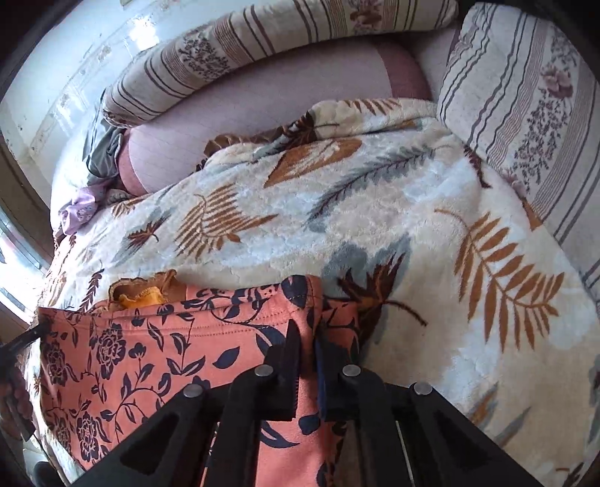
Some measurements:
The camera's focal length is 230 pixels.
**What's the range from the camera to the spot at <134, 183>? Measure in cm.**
~48.8 centimeters.

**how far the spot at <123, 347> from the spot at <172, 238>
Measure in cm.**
~18.4 centimeters.

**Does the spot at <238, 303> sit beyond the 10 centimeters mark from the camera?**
Yes.

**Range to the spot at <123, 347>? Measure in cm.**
~18.0 centimeters.

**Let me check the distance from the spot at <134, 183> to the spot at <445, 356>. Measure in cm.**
~70.3 centimeters.

